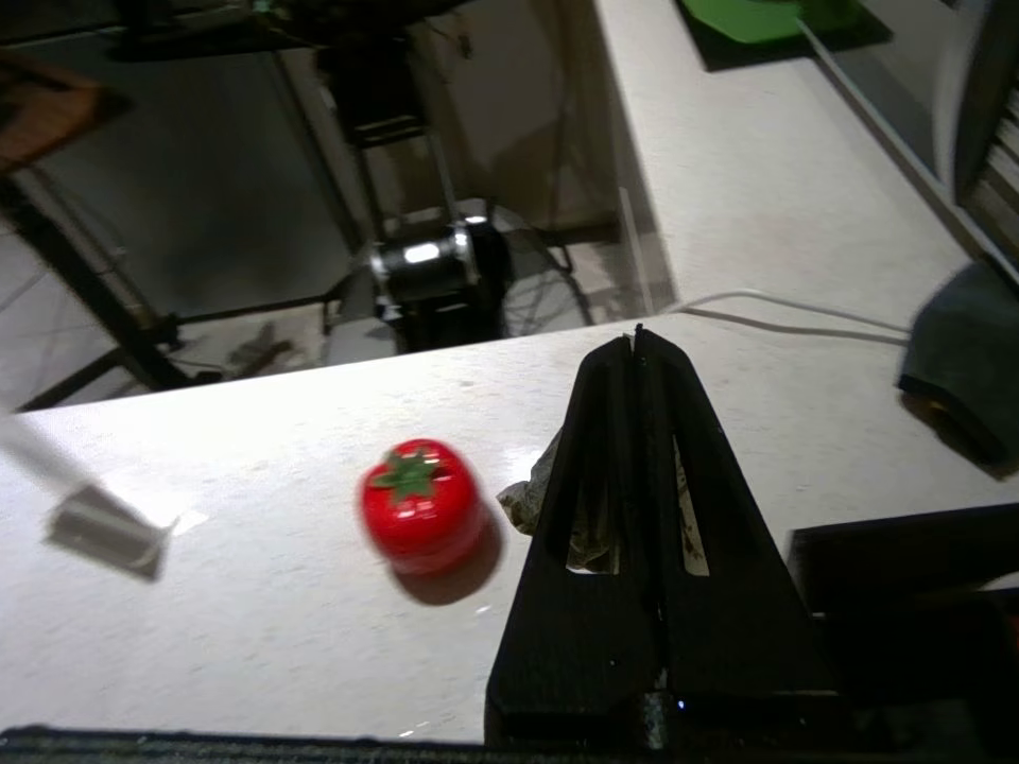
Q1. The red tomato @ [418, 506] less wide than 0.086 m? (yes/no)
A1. Yes.

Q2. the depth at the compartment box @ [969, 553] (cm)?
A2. 30.7

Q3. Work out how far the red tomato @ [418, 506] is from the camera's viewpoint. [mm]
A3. 390

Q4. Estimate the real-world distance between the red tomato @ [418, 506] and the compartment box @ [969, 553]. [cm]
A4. 28.2

